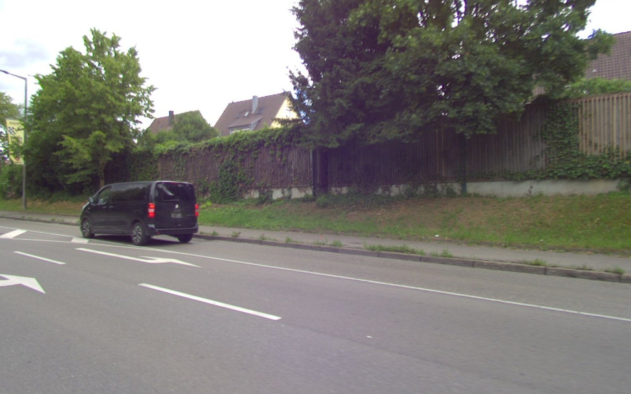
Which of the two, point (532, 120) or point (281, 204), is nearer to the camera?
point (532, 120)

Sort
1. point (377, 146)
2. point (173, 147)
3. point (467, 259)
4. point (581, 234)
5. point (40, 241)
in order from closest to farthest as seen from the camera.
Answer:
point (467, 259)
point (581, 234)
point (40, 241)
point (377, 146)
point (173, 147)

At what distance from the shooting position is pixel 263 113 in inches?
2051

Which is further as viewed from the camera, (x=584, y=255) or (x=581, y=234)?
(x=581, y=234)

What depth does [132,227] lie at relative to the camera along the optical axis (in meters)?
12.1

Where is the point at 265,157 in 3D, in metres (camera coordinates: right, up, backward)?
(-2.38, 1.82, -19.85)

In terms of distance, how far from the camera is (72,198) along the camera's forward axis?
32.9 metres

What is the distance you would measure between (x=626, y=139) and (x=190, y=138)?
23.2m

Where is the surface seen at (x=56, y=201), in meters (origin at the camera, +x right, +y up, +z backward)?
(-21.80, -0.38, -33.76)

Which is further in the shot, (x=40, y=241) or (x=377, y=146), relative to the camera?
(x=377, y=146)

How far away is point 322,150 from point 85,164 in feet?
66.5

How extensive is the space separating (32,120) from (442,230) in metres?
31.2

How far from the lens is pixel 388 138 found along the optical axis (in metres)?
14.9

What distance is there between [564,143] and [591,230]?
3.48 metres

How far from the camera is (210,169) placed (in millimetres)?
22373

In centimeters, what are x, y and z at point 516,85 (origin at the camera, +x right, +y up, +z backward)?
(587, 319, -1270)

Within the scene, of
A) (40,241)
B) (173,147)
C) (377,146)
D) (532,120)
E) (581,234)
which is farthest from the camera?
(173,147)

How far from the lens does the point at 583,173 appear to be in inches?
526

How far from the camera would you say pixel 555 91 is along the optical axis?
1282 centimetres

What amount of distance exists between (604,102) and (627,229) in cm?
420

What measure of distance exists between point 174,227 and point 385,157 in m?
9.39

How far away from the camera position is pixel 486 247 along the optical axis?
1137 centimetres

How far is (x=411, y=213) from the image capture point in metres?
14.9
